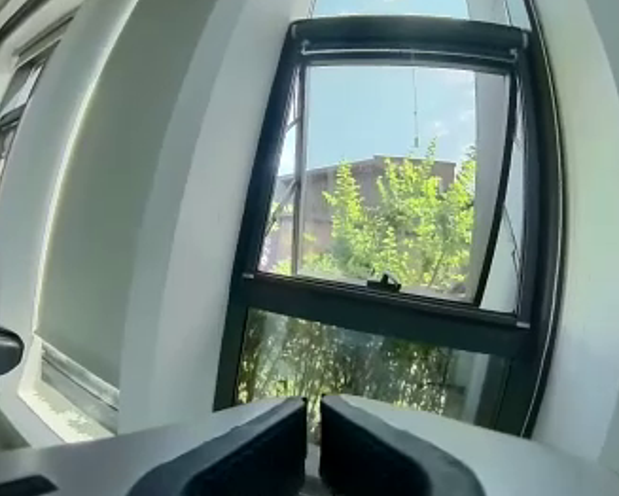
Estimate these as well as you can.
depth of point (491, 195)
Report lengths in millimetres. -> Point (491, 195) sits about 827 millimetres away.
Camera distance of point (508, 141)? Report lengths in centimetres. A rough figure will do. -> That's 75 centimetres.
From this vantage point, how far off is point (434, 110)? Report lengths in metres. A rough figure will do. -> Close to 0.83 metres.
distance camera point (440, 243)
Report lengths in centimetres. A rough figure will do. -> Estimated at 90 centimetres.
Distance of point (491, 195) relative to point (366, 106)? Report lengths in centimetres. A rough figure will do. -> Somewhere around 50 centimetres.
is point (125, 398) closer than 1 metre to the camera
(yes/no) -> Yes.
